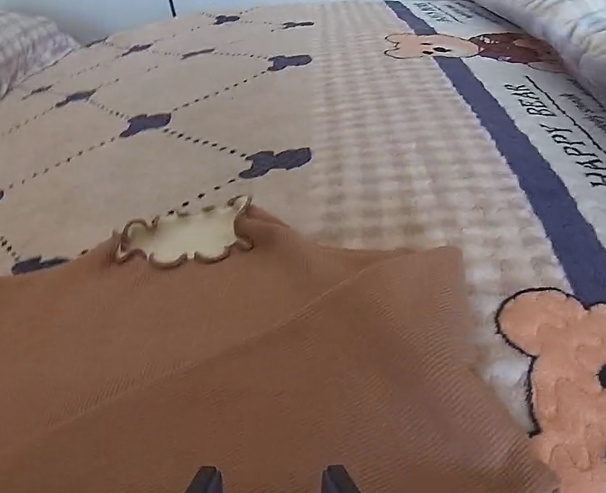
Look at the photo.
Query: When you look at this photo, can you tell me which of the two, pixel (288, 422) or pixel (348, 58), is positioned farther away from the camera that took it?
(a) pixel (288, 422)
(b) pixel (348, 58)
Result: (b) pixel (348, 58)
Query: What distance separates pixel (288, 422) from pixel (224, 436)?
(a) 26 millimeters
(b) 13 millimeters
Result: (a) 26 millimeters
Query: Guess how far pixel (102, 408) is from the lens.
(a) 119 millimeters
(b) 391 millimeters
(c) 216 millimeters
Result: (c) 216 millimeters
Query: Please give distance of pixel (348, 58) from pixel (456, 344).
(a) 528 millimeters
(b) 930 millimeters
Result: (a) 528 millimeters
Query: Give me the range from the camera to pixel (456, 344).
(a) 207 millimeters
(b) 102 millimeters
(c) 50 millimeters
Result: (a) 207 millimeters
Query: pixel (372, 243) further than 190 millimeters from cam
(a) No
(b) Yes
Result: (b) Yes
